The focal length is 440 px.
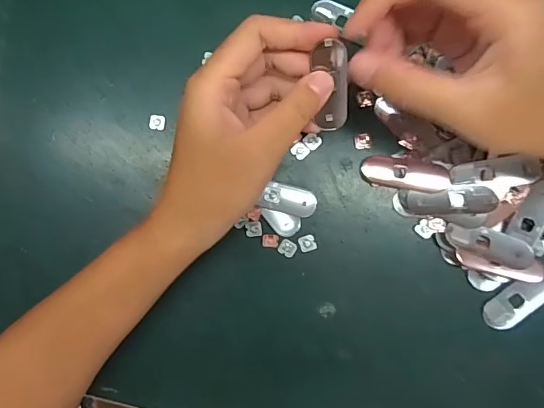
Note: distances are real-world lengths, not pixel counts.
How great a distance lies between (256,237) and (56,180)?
0.150 m

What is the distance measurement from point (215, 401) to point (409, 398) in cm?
12.1

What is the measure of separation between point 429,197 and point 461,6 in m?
0.128

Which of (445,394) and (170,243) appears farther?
(445,394)

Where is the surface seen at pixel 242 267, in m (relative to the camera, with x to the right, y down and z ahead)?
(-0.022, 0.042, 0.296)

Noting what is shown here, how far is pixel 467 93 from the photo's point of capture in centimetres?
21.5

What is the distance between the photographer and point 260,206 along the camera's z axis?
0.970 feet

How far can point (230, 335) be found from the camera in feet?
0.977

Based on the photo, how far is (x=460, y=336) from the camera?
11.93 inches

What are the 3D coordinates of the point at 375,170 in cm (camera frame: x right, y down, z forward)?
(6.3, -2.2, 29.8)

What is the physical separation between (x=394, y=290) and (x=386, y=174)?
73 mm

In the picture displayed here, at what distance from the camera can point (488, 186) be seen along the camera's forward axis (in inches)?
11.77

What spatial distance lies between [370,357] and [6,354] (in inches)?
8.78

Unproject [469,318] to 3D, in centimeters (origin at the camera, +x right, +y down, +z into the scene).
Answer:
(11.7, 6.9, 30.4)

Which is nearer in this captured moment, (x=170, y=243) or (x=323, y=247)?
(x=170, y=243)

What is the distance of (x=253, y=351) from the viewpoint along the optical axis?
0.300 metres

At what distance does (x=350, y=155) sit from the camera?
30.1cm

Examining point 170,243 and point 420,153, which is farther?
point 420,153

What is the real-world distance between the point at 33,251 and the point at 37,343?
0.088 m

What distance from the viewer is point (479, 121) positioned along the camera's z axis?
0.220m

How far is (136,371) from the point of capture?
294mm
